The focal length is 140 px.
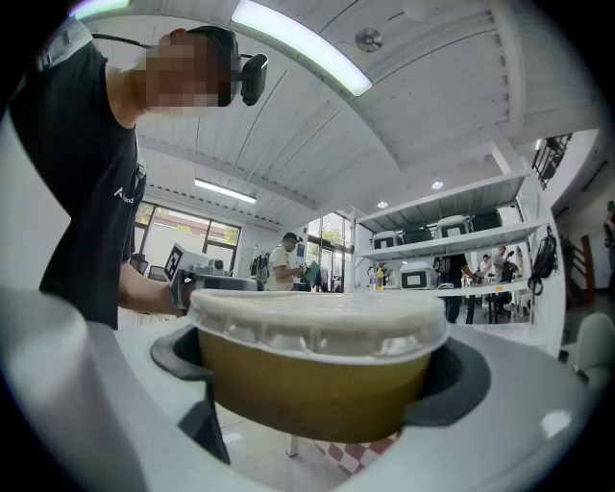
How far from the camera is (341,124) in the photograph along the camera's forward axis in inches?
55.77

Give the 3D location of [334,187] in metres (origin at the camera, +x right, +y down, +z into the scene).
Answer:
(0.515, -1.108, 2.656)

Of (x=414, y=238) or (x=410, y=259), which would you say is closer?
(x=414, y=238)

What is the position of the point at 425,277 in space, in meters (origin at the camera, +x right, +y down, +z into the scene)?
(0.987, 0.270, 1.011)

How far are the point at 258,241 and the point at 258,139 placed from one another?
3.04m

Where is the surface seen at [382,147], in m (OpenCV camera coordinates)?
(0.908, -1.189, 1.446)

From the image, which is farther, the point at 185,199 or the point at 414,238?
the point at 185,199

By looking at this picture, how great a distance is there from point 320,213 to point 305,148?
163.1 cm

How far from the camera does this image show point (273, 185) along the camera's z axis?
2631 millimetres

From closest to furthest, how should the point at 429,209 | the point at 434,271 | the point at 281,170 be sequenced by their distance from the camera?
1. the point at 434,271
2. the point at 429,209
3. the point at 281,170

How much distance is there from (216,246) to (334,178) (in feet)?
11.52

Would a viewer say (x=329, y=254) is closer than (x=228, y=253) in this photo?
No

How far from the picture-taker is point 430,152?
1479 mm

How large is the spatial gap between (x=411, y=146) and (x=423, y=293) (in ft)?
6.22

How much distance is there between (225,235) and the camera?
3.83 m

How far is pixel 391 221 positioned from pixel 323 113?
1.50m

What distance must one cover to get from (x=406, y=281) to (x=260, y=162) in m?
2.56

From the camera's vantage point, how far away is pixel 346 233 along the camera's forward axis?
5.79 m

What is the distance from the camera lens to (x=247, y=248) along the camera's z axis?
360.8 cm

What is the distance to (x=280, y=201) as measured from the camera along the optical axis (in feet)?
10.79

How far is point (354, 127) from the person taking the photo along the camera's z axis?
142.7 centimetres

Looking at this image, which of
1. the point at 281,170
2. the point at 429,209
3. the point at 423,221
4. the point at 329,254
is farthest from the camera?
the point at 329,254

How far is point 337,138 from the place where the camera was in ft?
5.34
